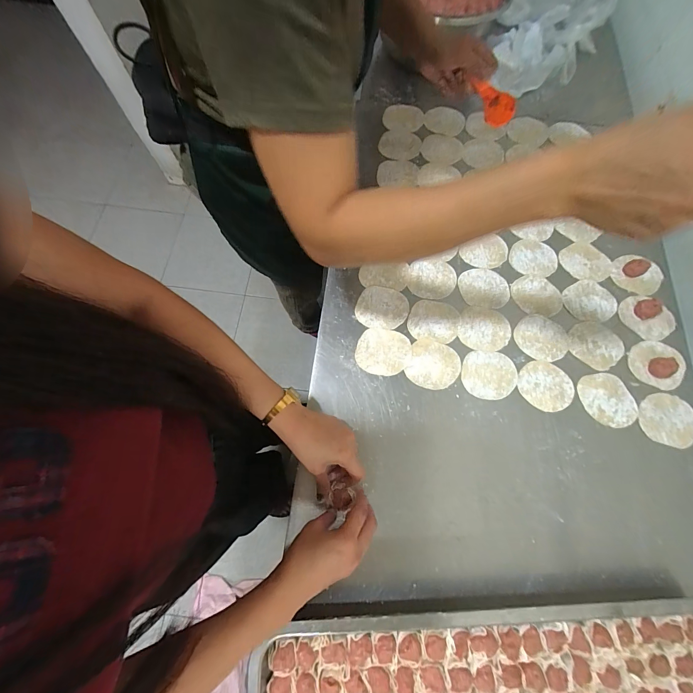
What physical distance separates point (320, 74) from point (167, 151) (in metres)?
1.418

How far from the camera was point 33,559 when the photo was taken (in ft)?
0.412

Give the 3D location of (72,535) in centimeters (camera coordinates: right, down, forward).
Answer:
(-12.1, 8.3, 13.8)

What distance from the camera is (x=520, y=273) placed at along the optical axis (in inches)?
21.51

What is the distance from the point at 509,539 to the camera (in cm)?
41.9

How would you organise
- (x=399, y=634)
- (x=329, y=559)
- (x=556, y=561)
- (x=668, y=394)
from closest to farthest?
(x=329, y=559) < (x=399, y=634) < (x=556, y=561) < (x=668, y=394)

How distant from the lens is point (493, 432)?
18.10 inches

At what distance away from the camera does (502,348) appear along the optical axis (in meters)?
0.502

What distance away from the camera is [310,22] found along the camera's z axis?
8.68 inches

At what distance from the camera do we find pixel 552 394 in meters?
0.478

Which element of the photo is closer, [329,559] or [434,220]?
[434,220]

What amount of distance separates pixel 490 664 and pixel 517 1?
112.9 cm

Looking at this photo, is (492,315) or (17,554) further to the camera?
(492,315)

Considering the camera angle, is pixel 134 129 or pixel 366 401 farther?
pixel 134 129

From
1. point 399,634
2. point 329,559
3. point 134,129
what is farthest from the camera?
point 134,129

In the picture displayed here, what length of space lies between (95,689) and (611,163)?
406 mm

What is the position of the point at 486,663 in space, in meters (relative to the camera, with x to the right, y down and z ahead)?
(0.157, 0.357, 0.352)

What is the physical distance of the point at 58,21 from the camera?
3.771ft

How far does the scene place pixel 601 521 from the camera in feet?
1.403

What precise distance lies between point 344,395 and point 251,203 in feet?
1.226

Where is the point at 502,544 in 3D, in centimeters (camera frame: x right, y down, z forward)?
(20.8, 26.4, 41.7)

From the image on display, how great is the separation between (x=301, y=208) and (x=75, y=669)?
1.128ft

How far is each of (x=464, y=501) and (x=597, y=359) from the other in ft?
1.026
